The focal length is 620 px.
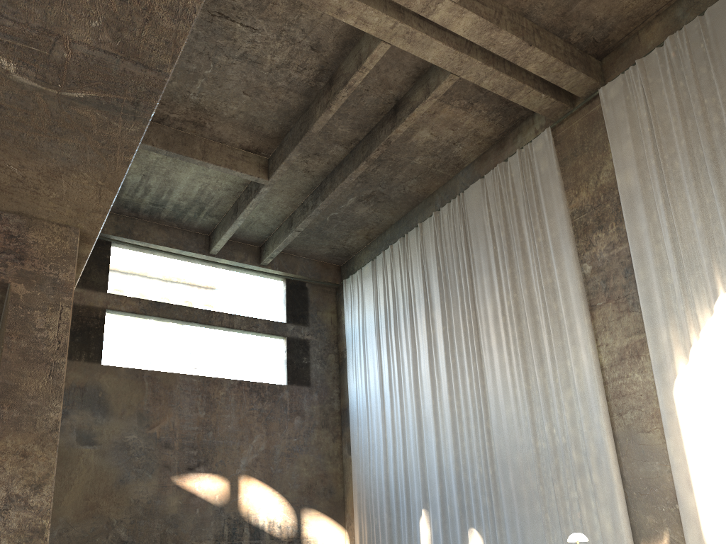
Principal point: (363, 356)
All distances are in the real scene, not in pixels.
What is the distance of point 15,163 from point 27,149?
0.71 ft

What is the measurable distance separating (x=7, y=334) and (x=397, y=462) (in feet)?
35.5

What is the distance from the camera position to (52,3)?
3126 mm

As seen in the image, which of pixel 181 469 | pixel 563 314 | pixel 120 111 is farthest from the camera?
pixel 181 469

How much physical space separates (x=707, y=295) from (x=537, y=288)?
125 inches

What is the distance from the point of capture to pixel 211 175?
13815 millimetres

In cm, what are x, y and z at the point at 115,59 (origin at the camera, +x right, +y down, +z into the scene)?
(-139, -166, 349)

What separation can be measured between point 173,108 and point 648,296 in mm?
9066

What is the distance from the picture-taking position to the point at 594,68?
10.9 metres

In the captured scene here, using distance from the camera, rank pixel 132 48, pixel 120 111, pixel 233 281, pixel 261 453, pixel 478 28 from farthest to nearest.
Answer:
pixel 233 281
pixel 261 453
pixel 478 28
pixel 120 111
pixel 132 48

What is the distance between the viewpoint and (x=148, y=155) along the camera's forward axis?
514 inches

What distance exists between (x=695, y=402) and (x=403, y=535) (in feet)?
23.6

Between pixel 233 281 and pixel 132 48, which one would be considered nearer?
pixel 132 48

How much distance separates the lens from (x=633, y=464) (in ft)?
31.5

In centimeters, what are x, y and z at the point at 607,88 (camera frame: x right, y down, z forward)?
(420, -461, 1071)

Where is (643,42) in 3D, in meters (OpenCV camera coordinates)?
(4.69, -5.24, 10.41)

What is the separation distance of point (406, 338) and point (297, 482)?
473cm

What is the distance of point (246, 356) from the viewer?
143 ft

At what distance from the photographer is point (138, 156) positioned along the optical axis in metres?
13.1

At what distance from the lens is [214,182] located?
1407 cm

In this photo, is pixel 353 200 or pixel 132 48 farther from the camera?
pixel 353 200

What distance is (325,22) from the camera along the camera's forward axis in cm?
1004

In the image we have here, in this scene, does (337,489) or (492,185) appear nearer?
(492,185)
